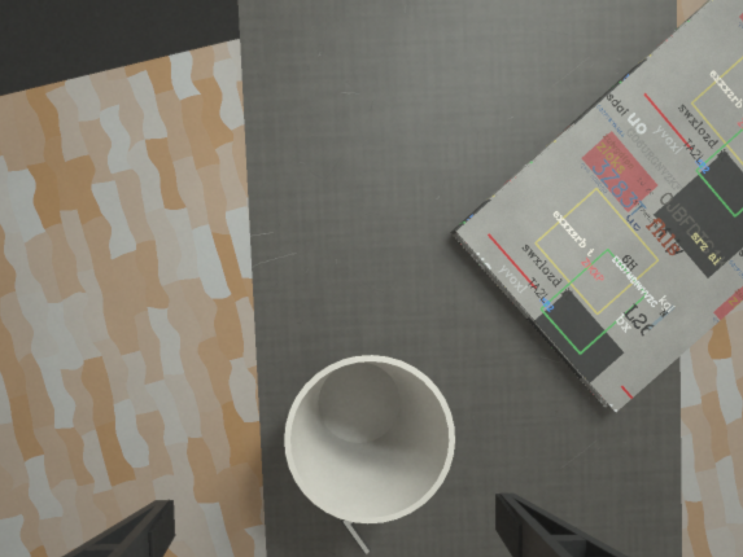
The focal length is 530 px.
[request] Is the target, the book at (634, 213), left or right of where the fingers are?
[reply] right
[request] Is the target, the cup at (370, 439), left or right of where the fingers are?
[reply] right
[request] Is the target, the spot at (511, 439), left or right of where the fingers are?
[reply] right
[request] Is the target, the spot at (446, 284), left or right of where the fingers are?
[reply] right
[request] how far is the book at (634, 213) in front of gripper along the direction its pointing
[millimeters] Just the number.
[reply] 190
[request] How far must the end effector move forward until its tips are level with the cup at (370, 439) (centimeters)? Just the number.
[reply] 19.3
